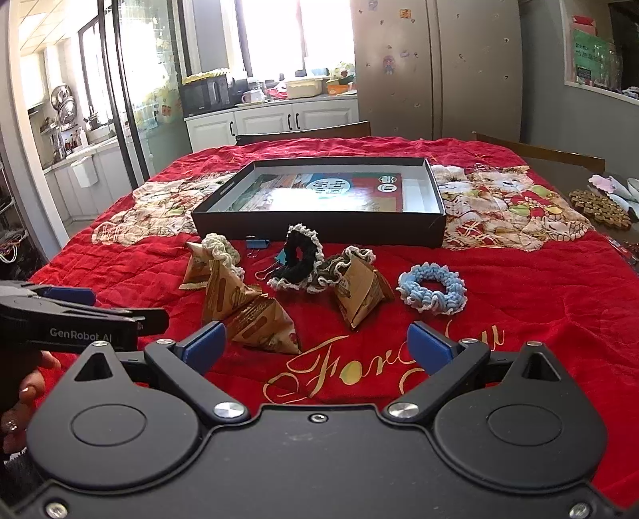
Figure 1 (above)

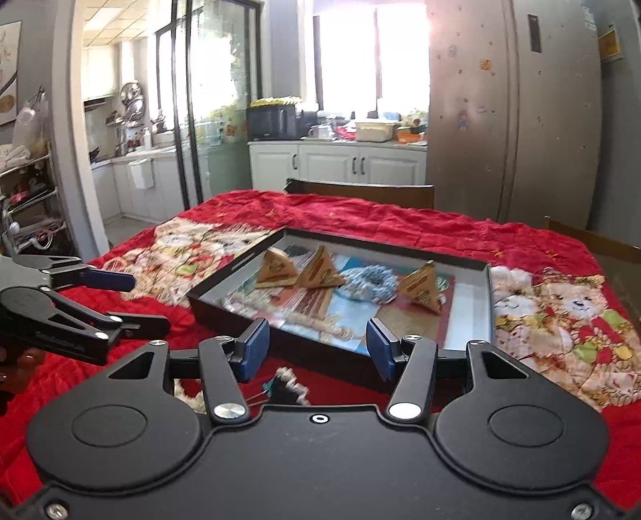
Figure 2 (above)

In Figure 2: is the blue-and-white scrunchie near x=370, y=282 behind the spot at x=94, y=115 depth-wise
no
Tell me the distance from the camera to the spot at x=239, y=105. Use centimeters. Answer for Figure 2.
220.0
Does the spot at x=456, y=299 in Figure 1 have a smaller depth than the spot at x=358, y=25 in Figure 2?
yes
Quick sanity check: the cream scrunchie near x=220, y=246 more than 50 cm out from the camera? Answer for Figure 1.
no
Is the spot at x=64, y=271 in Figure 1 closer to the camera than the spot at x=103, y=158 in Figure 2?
yes
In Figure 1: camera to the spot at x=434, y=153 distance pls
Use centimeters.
61.8
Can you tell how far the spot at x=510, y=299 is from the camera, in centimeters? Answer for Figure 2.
34.2
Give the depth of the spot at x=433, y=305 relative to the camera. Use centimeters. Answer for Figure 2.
31.9
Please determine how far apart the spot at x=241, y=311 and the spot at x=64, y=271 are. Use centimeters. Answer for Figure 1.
39.4
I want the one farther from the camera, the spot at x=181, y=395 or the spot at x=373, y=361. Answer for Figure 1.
spot at x=373, y=361
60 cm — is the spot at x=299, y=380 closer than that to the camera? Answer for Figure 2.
yes
